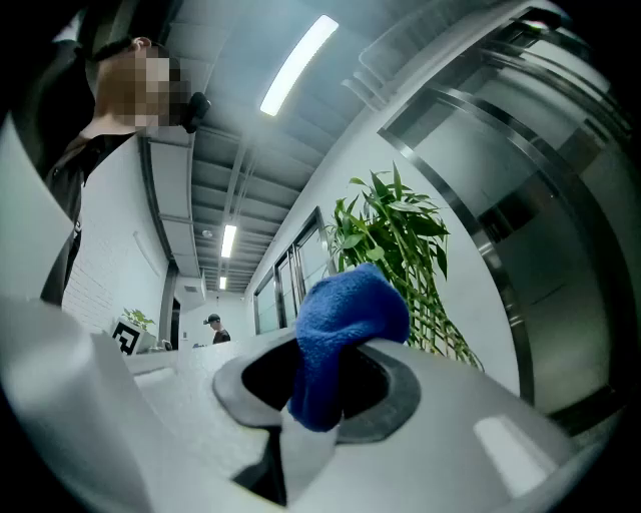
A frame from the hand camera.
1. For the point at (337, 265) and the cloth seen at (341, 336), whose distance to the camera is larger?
The point at (337, 265)
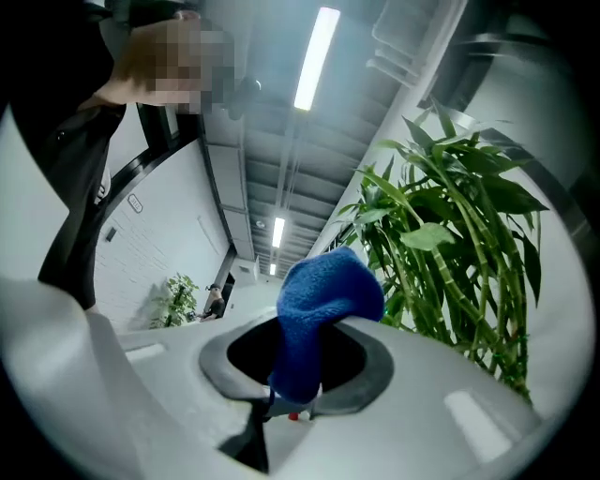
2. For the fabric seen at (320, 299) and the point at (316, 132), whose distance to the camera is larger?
The point at (316, 132)
